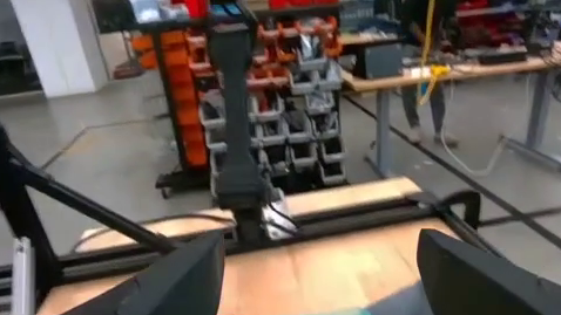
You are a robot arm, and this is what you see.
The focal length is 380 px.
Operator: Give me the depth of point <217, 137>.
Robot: Roughly 2.43 metres from the viewpoint.
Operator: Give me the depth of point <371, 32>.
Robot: Roughly 4.62 metres from the viewpoint.
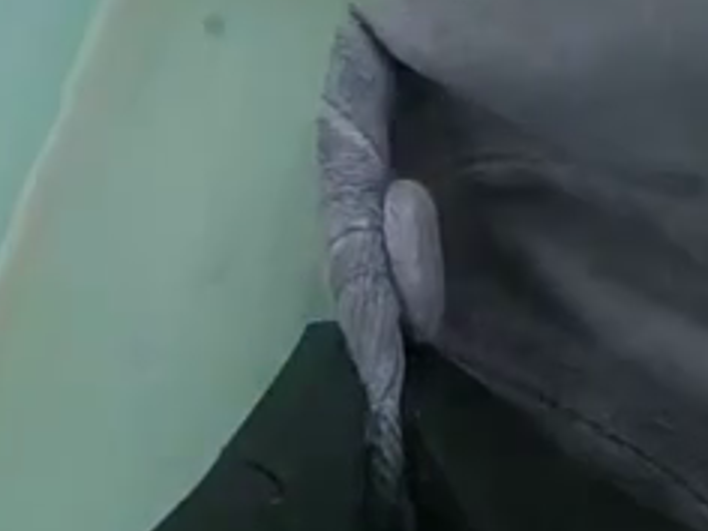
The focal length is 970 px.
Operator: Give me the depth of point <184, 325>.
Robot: Roughly 0.15 metres from the viewpoint.
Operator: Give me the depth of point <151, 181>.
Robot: Roughly 0.15 metres from the viewpoint.
